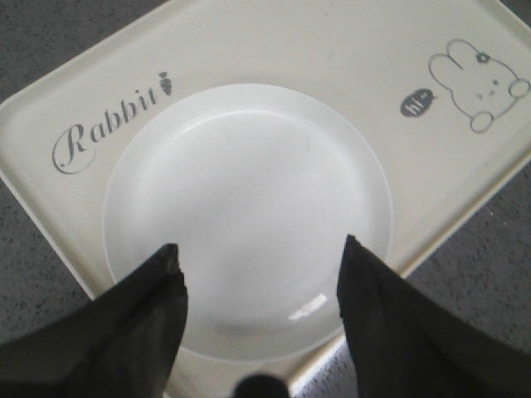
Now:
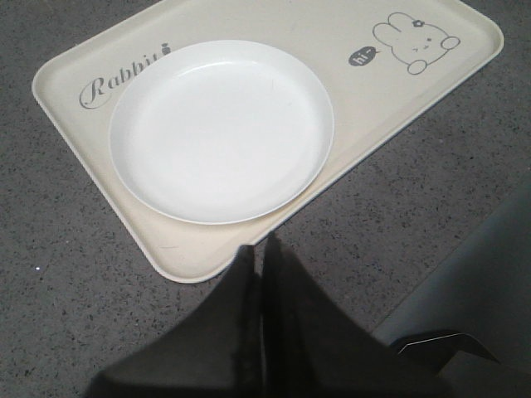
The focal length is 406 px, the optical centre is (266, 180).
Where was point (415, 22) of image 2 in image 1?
[479, 56]
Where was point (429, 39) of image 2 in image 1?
[495, 81]
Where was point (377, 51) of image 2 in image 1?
[434, 97]
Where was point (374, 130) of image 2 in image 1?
[433, 213]
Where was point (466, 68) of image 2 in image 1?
out of view
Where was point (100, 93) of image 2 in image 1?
[81, 149]
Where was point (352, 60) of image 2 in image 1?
[404, 108]
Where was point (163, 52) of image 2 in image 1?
[162, 87]
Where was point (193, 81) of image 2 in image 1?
[206, 135]
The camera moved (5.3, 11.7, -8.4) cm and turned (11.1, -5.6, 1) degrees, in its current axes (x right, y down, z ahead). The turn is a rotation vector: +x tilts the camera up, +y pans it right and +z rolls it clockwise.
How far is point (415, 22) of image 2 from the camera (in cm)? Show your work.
In image 1: (479, 56)
Lens distortion: small
Corrected for the turn = (479, 56) rotated by (-11.1, 5.6, -1) degrees = (521, 130)
Disparity in y = 130 - 22 = 108 px
Pixels from centre = 130 - 180 = -50 px
Depth = (focal length · move down - pixels from centre · move ahead) / disparity = (406 · 11.7 - (-50) · (-8.4)) / 108 = (4750.2 - 420) / 108 = 4330.2 / 108 = 40.1 cm
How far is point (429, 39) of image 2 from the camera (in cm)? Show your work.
In image 1: (495, 81)
Lens distortion: small
Corrected for the turn = (495, 81) rotated by (-11.1, 5.6, -1) degrees = (541, 154)
Disparity in y = 154 - 39 = 115 px
Pixels from centre = 154 - 180 = -26 px
Depth = (focal length · move down - pixels from centre · move ahead) / disparity = (406 · 11.7 - (-26) · (-8.4)) / 115 = (4750.2 - 218.4) / 115 = 4531.8 / 115 = 39.4 cm
